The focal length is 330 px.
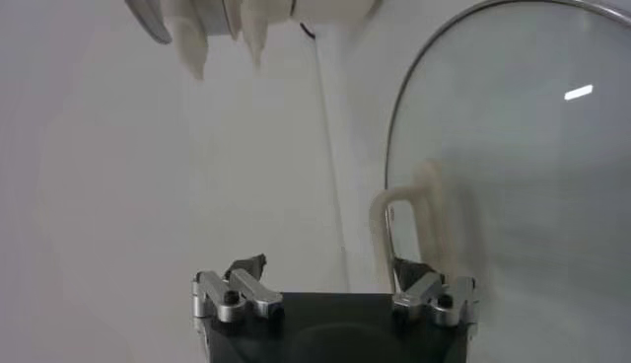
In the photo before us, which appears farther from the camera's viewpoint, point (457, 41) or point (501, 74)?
point (457, 41)

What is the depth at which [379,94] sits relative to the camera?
1.154 ft

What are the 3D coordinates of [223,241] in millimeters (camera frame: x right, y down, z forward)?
(-172, 107, 595)

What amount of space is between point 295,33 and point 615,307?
61.2 cm

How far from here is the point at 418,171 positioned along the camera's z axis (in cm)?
28.5

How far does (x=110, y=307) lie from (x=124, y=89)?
39.2 cm

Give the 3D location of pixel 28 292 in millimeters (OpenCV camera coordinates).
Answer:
(-502, 190, 558)

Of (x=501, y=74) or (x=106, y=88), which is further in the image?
(x=106, y=88)

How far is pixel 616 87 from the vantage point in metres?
0.128

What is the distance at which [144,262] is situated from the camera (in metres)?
0.579

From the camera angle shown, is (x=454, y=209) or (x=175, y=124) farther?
(x=175, y=124)

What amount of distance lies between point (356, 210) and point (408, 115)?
0.774ft

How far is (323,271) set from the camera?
0.612 m

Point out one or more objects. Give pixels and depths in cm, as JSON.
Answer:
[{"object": "lid", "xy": [514, 148], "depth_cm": 18.1}]

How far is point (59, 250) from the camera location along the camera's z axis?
566 millimetres

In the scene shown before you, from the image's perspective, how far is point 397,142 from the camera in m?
0.321

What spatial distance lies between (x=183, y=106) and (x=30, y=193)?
1.005 ft

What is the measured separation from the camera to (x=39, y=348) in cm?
55.7
